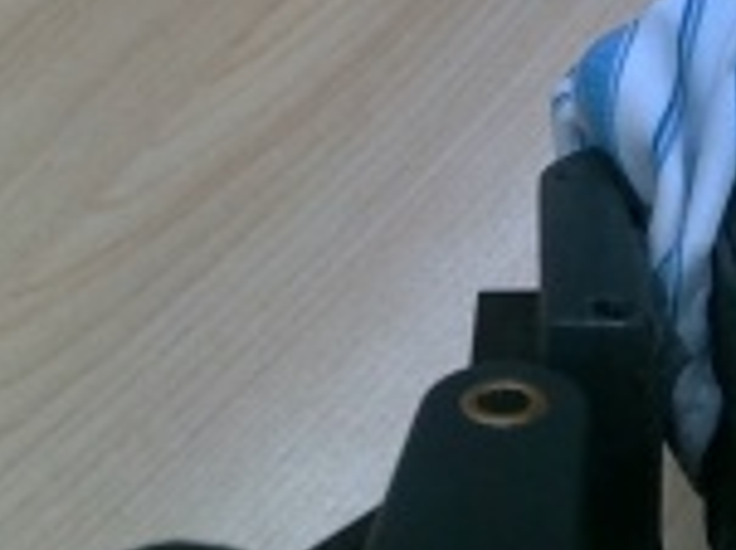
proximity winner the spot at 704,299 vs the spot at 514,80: The spot at 704,299.
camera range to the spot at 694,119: 3.4 inches.
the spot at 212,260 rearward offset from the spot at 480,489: 5.8 inches.
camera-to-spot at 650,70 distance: 3.4 inches.
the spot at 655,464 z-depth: 3.0 inches.
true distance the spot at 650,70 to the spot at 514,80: 4.9 inches.
